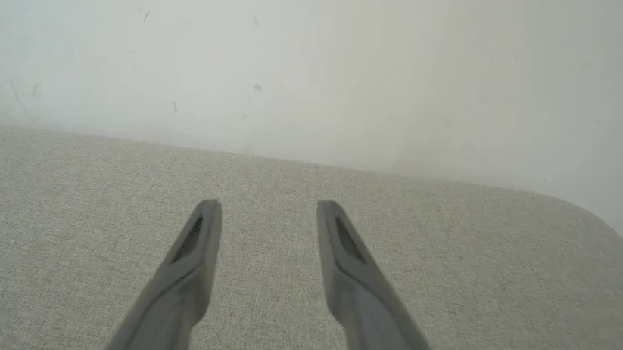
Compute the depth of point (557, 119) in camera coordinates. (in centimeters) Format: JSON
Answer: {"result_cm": 51.4}
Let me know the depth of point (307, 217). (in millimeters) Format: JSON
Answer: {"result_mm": 343}
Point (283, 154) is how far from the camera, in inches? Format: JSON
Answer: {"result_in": 22.2}
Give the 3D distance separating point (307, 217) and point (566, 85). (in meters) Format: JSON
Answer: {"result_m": 0.379}
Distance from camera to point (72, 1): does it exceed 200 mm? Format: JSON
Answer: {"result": true}
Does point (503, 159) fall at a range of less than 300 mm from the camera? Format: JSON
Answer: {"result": false}
